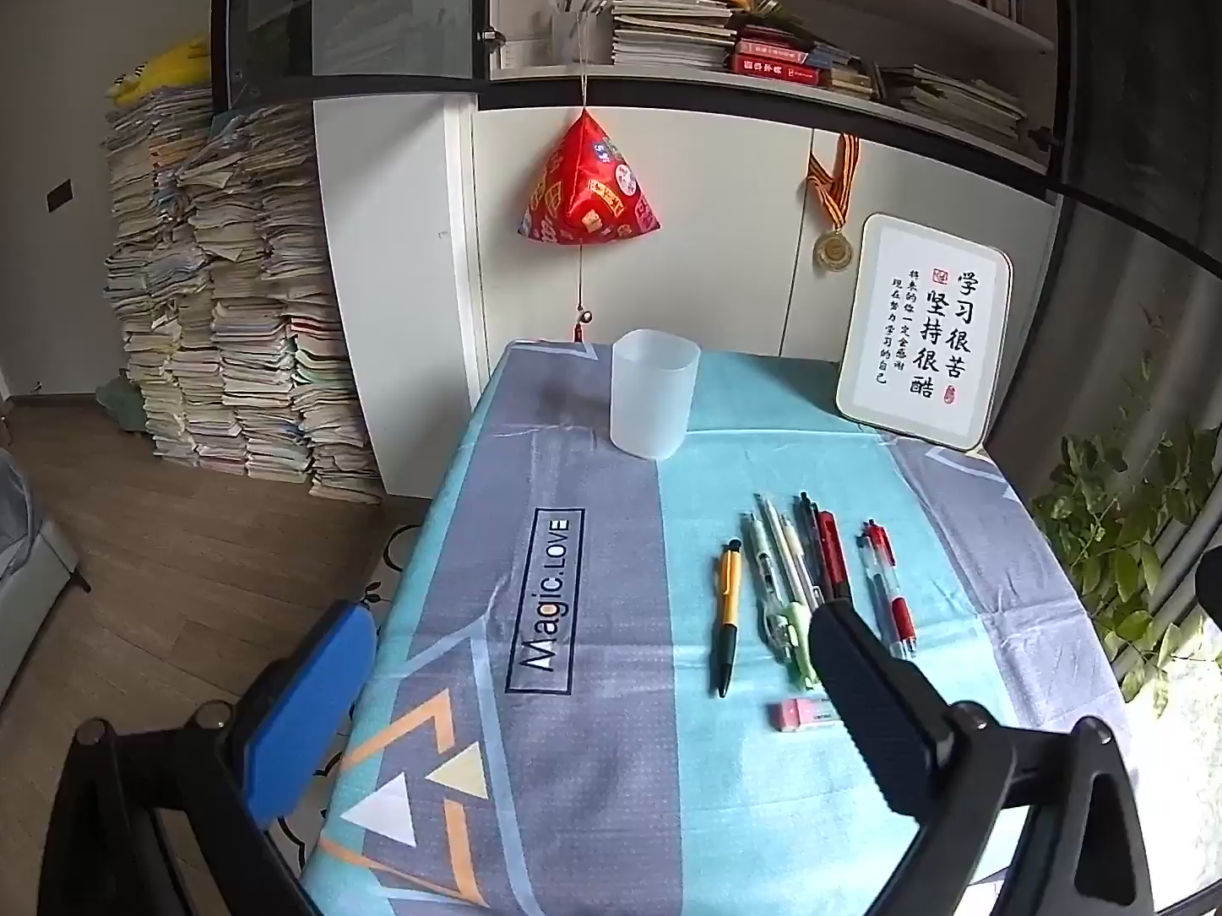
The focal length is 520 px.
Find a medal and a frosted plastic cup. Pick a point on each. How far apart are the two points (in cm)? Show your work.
Medal: at (832, 250), depth ≈ 72.4 cm
Frosted plastic cup: at (654, 421), depth ≈ 44.5 cm
Gap in the image plane ≈ 44.4 cm
Depth gap = 72.4 - 44.5 = 27.9 cm
Straight-line distance = sqrt(gap in the image plane^2 + depth gap^2) = sqrt(44.4^2 + 27.9^2) = 52.4 cm
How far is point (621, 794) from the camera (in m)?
0.235
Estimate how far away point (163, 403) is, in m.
1.104
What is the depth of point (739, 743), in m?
0.258
